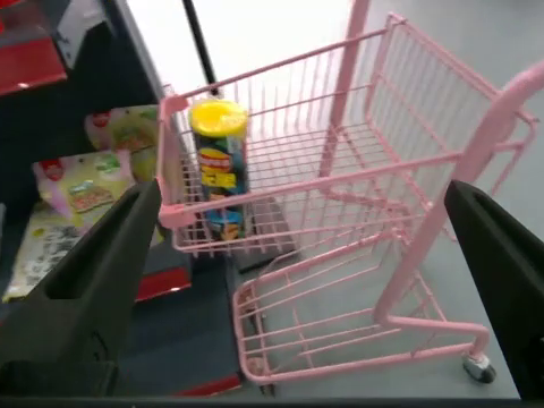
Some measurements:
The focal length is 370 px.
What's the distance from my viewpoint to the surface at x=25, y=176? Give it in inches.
31.1 inches from the camera.
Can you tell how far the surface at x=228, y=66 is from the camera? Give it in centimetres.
Maybe 222.8 centimetres.
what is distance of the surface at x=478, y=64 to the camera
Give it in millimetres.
The depth is 2105 millimetres.
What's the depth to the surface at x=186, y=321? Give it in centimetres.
About 101.3 centimetres.
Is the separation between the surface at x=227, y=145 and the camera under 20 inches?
Yep
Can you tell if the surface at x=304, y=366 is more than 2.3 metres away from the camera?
Nope
